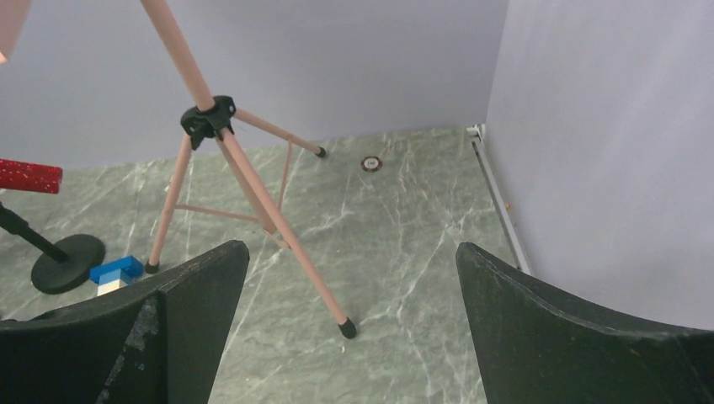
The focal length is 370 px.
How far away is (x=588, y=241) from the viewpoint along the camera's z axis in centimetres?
42.0

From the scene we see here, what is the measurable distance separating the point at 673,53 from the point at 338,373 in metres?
0.472

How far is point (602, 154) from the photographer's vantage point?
377 mm

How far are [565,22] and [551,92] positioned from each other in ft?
0.275

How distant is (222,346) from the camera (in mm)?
125

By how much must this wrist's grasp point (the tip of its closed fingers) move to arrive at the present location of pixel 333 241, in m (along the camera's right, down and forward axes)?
(-0.043, 0.048, 0.448)

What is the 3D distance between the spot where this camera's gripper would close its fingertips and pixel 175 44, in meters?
0.299

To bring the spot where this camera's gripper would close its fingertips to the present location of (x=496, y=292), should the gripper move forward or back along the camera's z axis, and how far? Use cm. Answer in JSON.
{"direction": "back", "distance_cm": 4.6}

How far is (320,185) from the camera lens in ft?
2.219

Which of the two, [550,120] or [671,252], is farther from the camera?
[550,120]

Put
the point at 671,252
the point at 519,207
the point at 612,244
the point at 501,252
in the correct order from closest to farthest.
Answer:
1. the point at 671,252
2. the point at 612,244
3. the point at 501,252
4. the point at 519,207

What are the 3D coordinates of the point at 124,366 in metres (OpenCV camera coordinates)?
(-0.049, 0.034, 0.074)

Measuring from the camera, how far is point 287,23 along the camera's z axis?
1.897 ft

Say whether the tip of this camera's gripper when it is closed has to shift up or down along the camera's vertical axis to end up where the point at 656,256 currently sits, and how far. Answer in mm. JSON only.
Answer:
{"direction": "down", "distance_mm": 31}

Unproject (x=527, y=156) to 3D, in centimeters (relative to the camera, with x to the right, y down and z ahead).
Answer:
(25.1, -6.8, 55.8)

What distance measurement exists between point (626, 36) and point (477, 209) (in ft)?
1.085

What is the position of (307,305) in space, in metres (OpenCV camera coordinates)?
(-0.081, 0.152, 0.532)

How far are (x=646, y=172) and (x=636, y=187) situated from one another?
0.018m

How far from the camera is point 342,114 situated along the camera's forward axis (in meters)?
0.716

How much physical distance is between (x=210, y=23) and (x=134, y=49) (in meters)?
0.142

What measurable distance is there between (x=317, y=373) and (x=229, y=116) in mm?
336

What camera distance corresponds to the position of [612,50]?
0.343 metres

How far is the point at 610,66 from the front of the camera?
34.9 centimetres

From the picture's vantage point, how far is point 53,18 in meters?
0.554

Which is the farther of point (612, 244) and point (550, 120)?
point (550, 120)

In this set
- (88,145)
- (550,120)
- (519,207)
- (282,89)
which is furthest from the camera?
(88,145)

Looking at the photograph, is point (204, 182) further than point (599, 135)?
Yes
